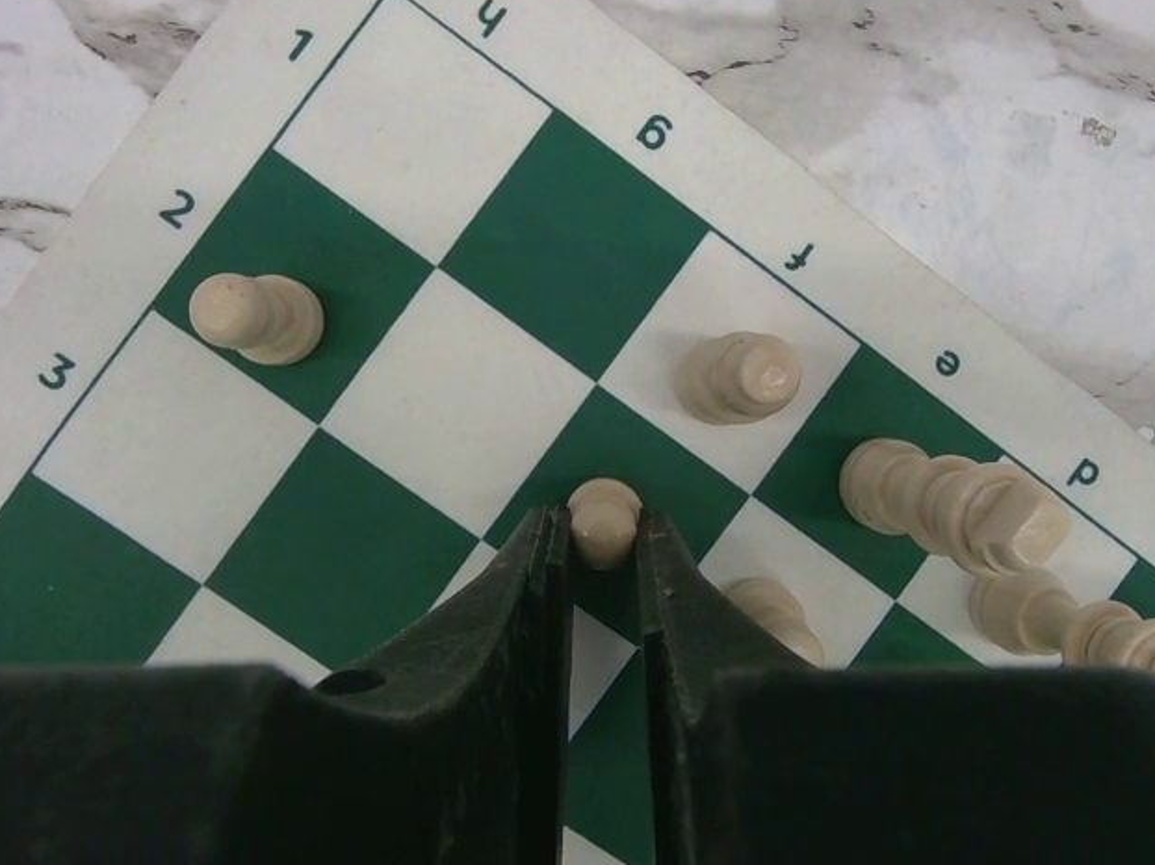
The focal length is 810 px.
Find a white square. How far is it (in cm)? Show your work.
Pixel: (173, 451)
Edges: (93, 391), (258, 506)
Size in the image = sqrt((258 - 93)**2 + (506 - 391)**2) = 201 px
Physical size ~ 3.6 cm
Distance from the camera = focal length * physical size / size in the image = 810 * 3.6 / 201 = 14.5 cm
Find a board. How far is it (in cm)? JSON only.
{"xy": [418, 142], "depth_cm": 15.0}
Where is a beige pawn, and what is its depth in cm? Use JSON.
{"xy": [255, 316], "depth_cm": 12.5}
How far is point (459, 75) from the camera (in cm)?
15.0
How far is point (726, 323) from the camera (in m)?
0.156
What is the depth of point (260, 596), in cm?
15.1
